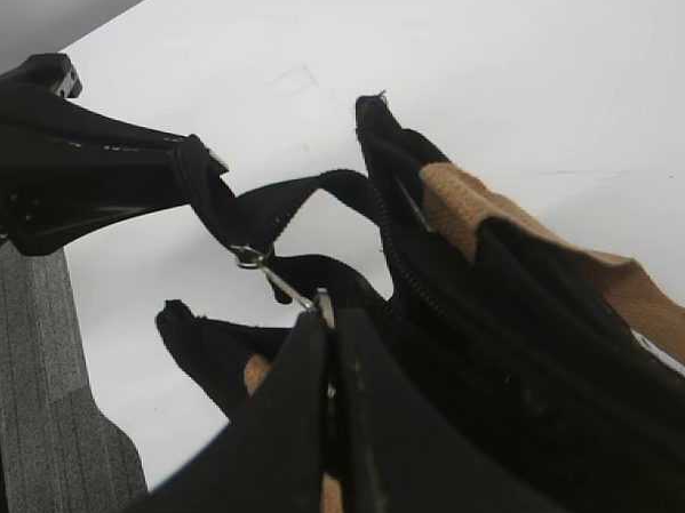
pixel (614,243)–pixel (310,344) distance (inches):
10.7
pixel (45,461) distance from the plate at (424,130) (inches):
Plate not found
